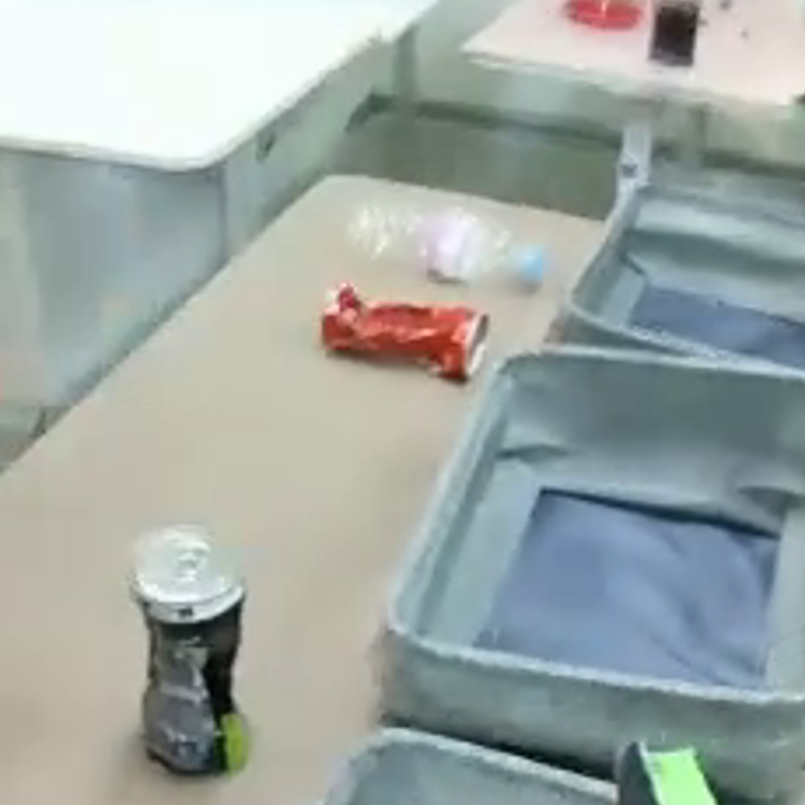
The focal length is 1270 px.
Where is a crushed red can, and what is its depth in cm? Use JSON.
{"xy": [397, 334], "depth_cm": 93.9}
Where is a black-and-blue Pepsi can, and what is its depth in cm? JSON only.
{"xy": [187, 652], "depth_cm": 58.3}
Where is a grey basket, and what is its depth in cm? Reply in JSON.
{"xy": [722, 253], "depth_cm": 102.4}
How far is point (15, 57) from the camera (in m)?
1.624
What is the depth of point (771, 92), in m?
1.789
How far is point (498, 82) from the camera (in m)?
3.604
